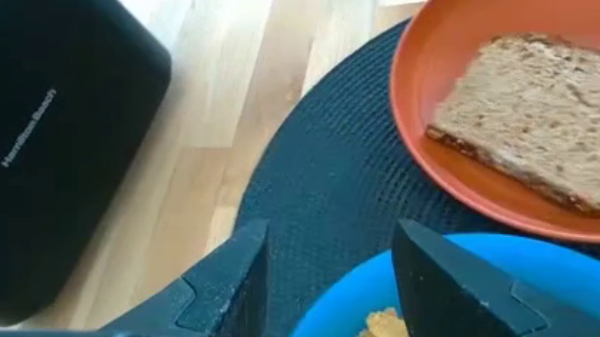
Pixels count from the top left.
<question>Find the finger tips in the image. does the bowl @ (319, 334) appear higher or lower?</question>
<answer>lower</answer>
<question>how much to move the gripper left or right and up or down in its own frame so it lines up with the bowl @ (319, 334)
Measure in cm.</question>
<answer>0.4 cm right and 8.8 cm down</answer>
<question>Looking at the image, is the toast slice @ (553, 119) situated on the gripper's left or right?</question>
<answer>right</answer>
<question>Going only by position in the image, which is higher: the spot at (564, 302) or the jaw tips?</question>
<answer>the jaw tips</answer>
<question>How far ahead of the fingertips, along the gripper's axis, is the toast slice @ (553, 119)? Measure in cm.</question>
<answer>about 14.1 cm</answer>
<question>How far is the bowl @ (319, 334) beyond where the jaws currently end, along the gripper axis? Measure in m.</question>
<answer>about 0.067 m</answer>
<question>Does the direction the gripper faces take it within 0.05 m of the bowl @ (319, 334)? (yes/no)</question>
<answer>no</answer>
